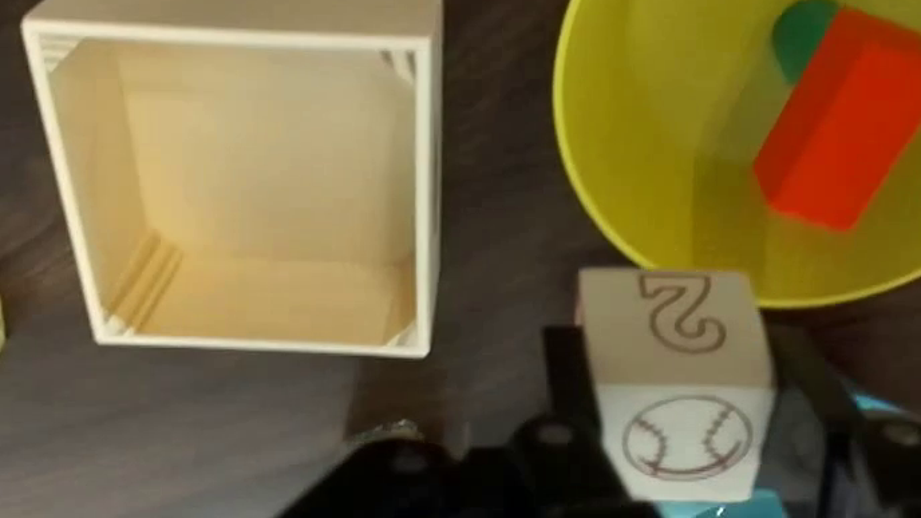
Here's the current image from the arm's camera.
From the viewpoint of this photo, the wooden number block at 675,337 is 15.7 cm away.
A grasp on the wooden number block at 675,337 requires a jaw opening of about 2.8 cm.
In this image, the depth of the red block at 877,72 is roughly 28.4 cm.
